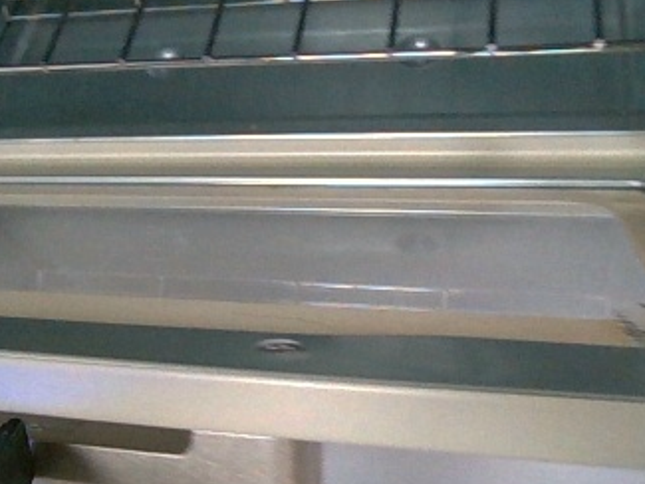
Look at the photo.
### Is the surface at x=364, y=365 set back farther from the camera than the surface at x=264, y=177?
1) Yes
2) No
2

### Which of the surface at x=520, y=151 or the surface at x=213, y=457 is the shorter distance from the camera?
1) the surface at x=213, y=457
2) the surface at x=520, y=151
1

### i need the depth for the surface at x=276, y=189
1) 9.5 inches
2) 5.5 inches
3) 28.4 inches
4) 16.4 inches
1

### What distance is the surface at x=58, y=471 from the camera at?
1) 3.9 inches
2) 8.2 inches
1

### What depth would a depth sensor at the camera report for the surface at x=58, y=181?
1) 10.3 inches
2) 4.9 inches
1

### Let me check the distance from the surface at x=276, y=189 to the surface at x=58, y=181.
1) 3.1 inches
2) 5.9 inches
1

